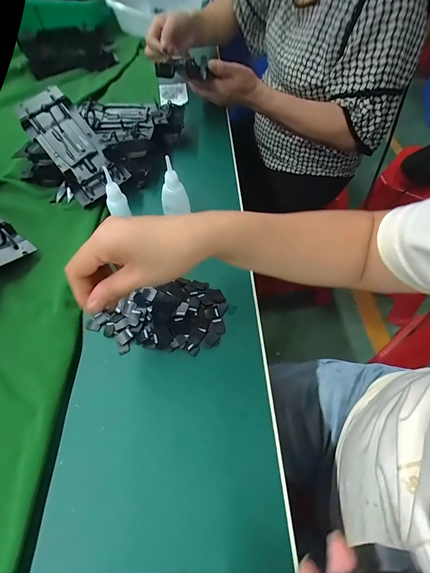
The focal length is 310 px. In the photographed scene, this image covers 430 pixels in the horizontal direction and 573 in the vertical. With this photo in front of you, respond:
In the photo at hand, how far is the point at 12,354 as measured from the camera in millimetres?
283

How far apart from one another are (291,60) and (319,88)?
0.08 metres

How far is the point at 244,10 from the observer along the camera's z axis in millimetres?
673

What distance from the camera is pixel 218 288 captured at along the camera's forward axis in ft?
1.09

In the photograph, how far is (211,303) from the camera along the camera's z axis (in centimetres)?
32.0

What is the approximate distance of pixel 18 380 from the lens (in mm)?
270

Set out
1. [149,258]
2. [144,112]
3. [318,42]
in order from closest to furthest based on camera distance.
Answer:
1. [149,258]
2. [144,112]
3. [318,42]

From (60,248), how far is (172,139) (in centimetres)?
25.5

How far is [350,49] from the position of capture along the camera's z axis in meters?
0.51

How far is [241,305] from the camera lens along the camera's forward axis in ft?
1.05

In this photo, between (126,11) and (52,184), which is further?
(126,11)

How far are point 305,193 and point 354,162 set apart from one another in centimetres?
13.9

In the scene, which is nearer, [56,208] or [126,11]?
[56,208]

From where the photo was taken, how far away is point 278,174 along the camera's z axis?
77.8 cm

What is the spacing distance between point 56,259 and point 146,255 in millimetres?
186

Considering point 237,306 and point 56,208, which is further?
point 56,208

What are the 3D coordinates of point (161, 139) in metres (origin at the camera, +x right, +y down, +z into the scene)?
(-0.083, -0.228, 0.482)

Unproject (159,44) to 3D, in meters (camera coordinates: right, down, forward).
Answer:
(-0.101, -0.437, 0.564)

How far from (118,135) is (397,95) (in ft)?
1.61

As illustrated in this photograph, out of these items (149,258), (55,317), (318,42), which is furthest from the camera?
(318,42)

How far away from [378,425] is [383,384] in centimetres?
9.1

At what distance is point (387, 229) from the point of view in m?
0.27

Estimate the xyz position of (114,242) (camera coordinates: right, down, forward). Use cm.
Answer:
(-6.9, -3.0, 21.1)
